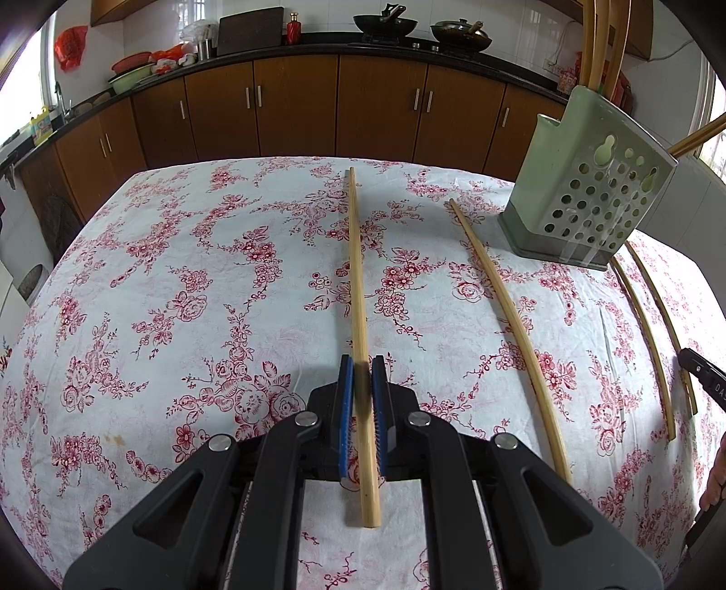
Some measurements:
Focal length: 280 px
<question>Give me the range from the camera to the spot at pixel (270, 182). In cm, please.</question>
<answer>about 23 cm</answer>
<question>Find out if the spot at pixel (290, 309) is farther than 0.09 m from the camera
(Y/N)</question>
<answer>Y</answer>
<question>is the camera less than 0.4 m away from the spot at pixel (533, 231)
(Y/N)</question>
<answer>Y</answer>
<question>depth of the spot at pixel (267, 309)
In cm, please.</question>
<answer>about 15 cm</answer>
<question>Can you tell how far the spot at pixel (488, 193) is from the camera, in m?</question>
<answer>about 0.24 m</answer>
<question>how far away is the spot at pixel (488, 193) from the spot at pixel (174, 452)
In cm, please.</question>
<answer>about 31 cm</answer>
